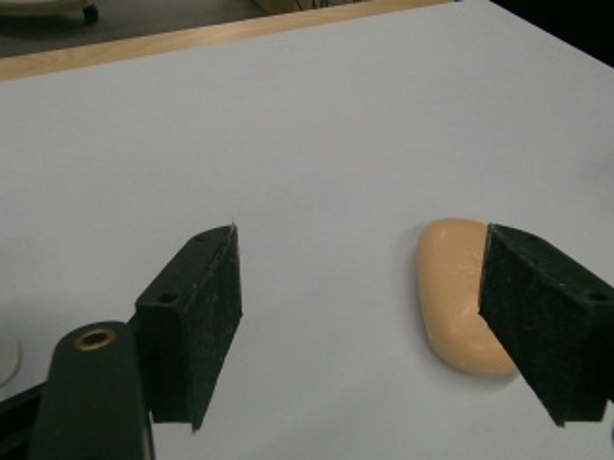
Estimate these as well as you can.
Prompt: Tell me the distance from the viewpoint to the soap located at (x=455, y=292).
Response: About 21 centimetres from the camera.

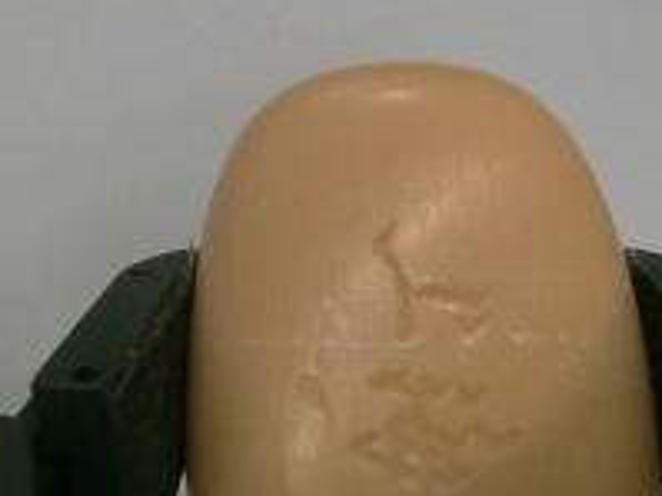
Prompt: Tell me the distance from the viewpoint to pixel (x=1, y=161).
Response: About 21 centimetres from the camera.

